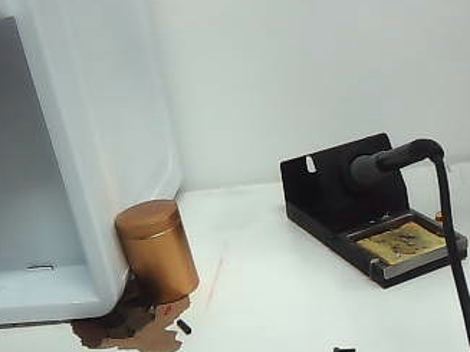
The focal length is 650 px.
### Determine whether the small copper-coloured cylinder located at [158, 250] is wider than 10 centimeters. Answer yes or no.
no

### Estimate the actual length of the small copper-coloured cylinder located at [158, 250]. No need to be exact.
8 centimeters

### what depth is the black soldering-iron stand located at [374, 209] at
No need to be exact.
53 centimeters

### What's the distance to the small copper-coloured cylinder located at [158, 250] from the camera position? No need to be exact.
47 centimeters

